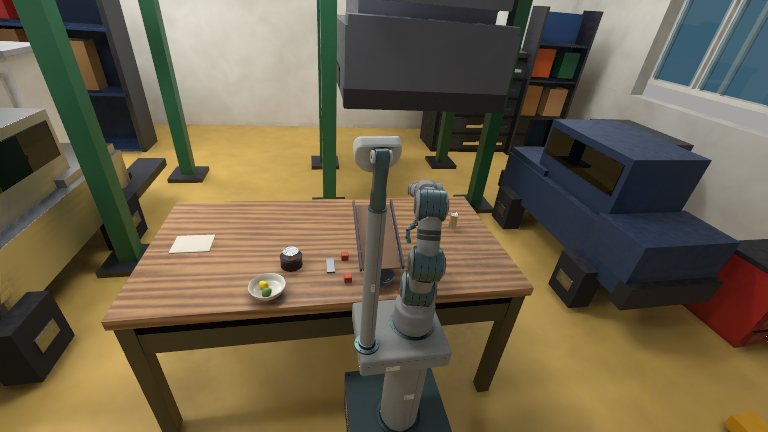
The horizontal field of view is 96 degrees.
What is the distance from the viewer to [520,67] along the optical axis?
16.377ft

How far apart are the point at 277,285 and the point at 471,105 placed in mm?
2295

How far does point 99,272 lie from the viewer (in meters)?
2.624

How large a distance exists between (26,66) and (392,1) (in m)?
3.672

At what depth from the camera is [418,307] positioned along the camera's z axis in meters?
1.231

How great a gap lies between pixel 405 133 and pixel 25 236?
198.81 inches

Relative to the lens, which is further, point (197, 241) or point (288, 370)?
point (288, 370)

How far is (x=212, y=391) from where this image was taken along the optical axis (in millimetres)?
1972

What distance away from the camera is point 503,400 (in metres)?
2.059

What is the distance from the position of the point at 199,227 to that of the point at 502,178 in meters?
3.047

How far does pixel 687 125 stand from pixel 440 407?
4.580 m

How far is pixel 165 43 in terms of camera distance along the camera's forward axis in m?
3.411

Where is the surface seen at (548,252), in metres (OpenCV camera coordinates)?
(1.593, 0.353, 3.383)

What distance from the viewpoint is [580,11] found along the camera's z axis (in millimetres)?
5706

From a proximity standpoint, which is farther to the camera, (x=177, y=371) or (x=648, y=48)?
(x=648, y=48)

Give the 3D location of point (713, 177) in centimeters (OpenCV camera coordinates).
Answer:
(366.1, -42.8, 388.1)

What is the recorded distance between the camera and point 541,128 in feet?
19.036

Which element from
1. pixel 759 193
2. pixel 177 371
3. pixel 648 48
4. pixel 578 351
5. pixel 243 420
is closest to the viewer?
pixel 243 420

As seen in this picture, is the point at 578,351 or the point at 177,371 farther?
the point at 578,351

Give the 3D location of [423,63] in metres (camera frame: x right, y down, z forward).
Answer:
(0.311, -1.201, 2.751)

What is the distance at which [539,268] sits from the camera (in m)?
3.158

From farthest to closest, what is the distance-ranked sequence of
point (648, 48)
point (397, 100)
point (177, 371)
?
point (648, 48)
point (397, 100)
point (177, 371)

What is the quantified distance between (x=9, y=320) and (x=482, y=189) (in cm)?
378.1
